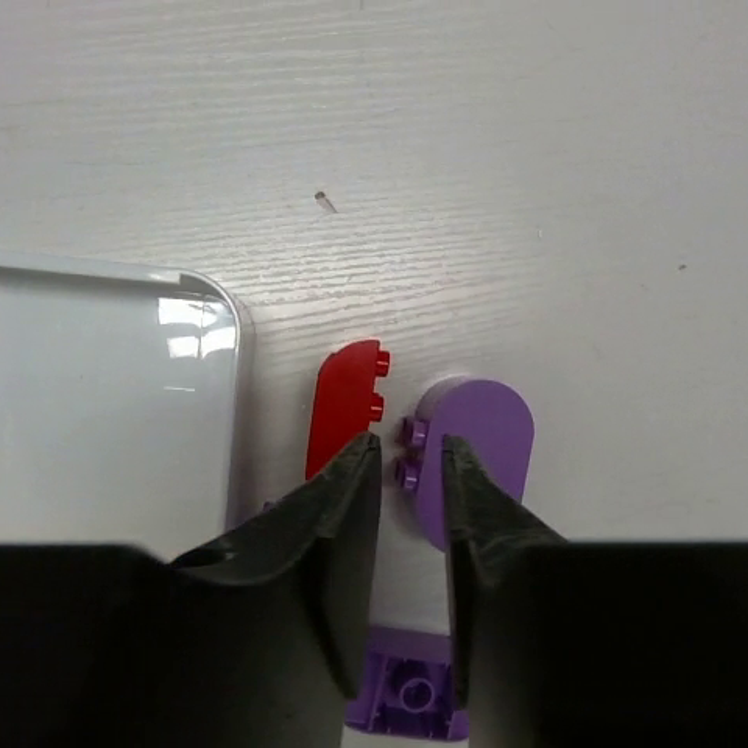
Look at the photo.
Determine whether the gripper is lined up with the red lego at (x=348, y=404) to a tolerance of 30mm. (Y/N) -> N
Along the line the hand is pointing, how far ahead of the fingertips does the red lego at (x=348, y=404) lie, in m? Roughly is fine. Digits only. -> 0.04
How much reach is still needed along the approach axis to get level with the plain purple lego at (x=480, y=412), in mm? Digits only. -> 45
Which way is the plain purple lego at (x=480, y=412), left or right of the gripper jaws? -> right
